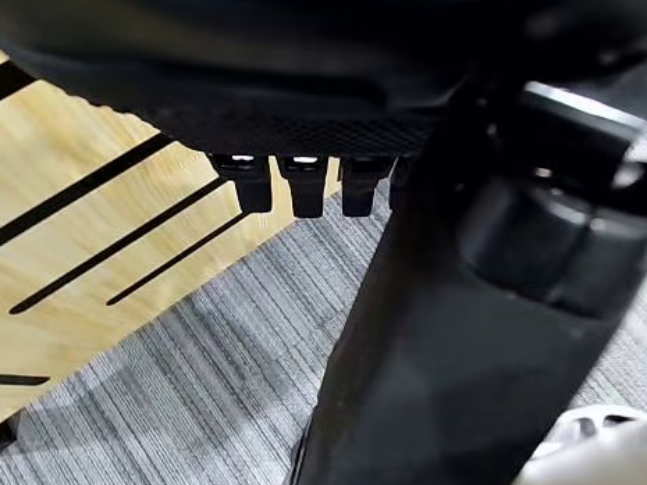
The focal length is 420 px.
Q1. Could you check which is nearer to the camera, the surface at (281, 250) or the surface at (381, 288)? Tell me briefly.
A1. The surface at (381, 288), it seems.

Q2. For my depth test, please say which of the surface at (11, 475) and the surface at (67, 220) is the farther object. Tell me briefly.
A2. The surface at (11, 475), I'd say.

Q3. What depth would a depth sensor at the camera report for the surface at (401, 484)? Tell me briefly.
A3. Maybe 6.9 cm.

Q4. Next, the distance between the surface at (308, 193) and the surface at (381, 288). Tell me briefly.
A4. Around 9.4 cm.

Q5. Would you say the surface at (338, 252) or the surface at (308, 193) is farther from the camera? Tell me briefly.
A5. Farther: the surface at (338, 252)

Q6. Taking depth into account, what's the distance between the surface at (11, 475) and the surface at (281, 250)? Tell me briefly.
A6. Roughly 49.1 cm in a straight line.

